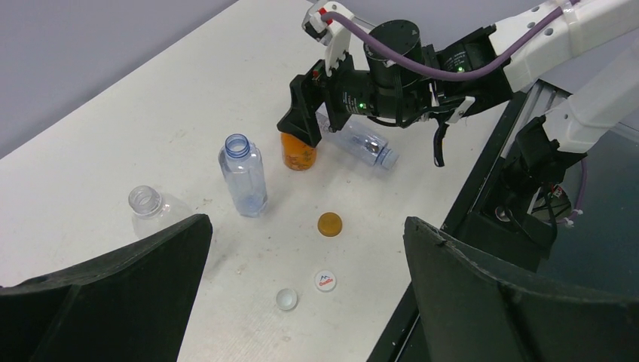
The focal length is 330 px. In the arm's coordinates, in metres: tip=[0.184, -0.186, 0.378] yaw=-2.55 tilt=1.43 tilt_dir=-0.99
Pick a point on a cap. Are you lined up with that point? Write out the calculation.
Cap: at (329, 222)
Spot straight below the gripper: (297, 329)
Offset right in the image ≈ 0.047 m
Offset up in the image ≈ 0.163 m
Image right, in the arm's axes = (cos(yaw), sin(yaw)) = (cos(-2.55), sin(-2.55)) = (-0.830, -0.558)
Image up, in the arm's axes = (-sin(yaw), cos(yaw)) = (0.558, -0.830)
Move = offset right · image right + offset up · image up = 0.047 · (-0.830, -0.558) + 0.163 · (0.558, -0.830) = (0.052, -0.162) m
New position = tip + move = (0.184, -0.186) + (0.052, -0.162) = (0.236, -0.348) m
Length of the move = √(0.052² + (-0.162)²) = 0.170 m
Lined up (within 0.02 m)? 0.170 ≥ 0.02, so no
